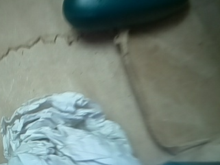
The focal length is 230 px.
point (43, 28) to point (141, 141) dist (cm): 8.6
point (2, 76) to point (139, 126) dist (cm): 8.2
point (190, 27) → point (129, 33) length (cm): 3.8
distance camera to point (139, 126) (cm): 12.6
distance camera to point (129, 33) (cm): 13.4
